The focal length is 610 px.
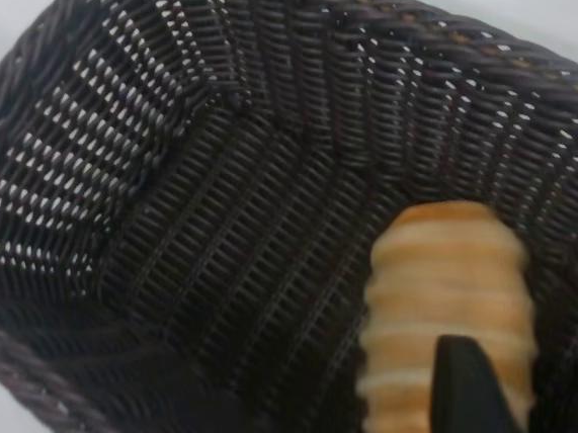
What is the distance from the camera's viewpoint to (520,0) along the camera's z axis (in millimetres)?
337

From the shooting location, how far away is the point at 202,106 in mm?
349

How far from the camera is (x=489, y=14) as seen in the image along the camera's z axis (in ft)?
1.114

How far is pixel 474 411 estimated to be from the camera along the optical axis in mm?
96

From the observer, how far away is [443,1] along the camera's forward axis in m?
0.349

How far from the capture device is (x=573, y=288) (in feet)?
0.906

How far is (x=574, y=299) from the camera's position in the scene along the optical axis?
0.275 meters

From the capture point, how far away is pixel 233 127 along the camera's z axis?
343 millimetres

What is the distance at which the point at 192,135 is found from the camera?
34.7 cm
